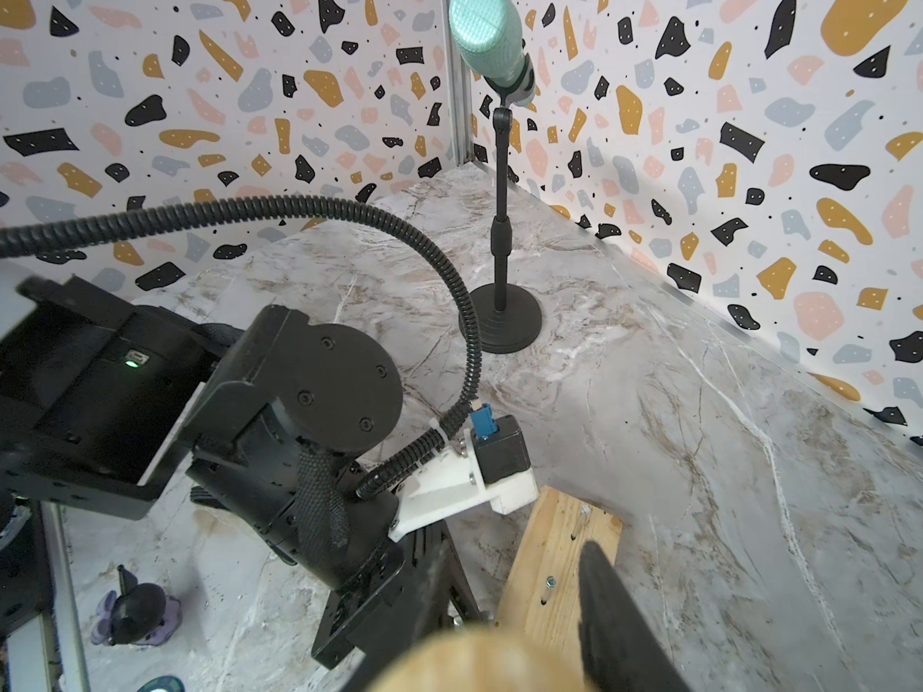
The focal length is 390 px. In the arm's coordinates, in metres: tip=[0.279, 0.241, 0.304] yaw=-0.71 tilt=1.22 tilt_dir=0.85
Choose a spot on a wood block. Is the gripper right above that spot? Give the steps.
Wood block: pixel (541, 611)
Going straight down, the gripper lands at: (501, 681)
Gap right in the image ≈ 0.029 m
Gap up in the image ≈ 0.037 m
Image right, in the arm's axes = (cos(yaw), sin(yaw)) = (cos(-0.71), sin(-0.71)) = (0.758, -0.652)
Image up, in the arm's axes = (-sin(yaw), cos(yaw)) = (0.652, 0.758)
Move = gap right × image right + gap up × image up = 0.029 × (0.758, -0.652) + 0.037 × (0.652, 0.758) = (0.046, 0.009) m
Target = tip + move = (0.279, 0.241) + (0.046, 0.009) = (0.325, 0.250) m
Distance to move = √(0.046² + 0.009²) = 0.047 m
Lined up (within 0.02 m)? 0.047 ≥ 0.02, so no
